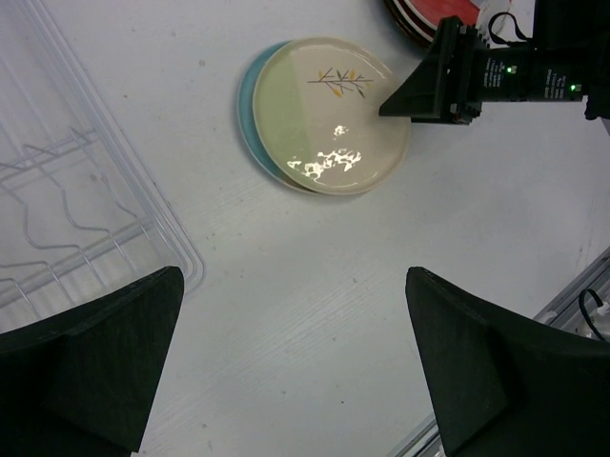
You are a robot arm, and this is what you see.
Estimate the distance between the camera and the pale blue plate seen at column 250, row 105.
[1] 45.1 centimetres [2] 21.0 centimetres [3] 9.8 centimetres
[1]
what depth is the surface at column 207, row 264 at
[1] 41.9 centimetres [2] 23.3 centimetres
[1]
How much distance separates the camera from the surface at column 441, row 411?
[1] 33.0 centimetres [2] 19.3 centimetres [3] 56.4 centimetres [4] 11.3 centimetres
[4]
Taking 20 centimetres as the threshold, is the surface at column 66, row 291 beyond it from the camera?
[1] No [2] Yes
[2]
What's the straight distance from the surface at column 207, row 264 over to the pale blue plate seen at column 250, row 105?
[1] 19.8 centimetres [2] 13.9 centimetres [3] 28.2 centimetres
[1]
